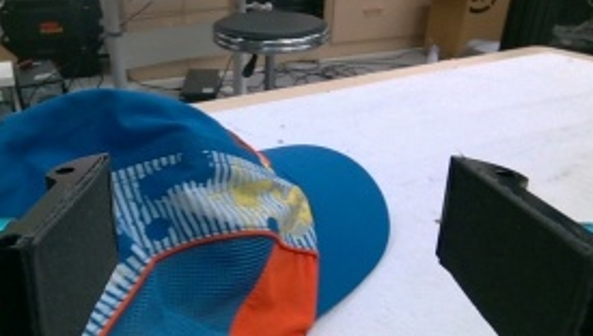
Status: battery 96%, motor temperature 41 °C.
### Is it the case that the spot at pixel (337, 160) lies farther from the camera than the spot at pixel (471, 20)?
Nope

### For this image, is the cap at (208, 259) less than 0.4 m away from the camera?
Yep

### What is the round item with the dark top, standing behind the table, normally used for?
It is a stool, which is normally used for sitting on.

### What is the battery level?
The battery level is 96%.

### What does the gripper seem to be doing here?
It seems to be reaching towards a blue cap on a table, perhaps to pick it up.

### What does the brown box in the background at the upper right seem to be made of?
It seems to be made of cardboard.

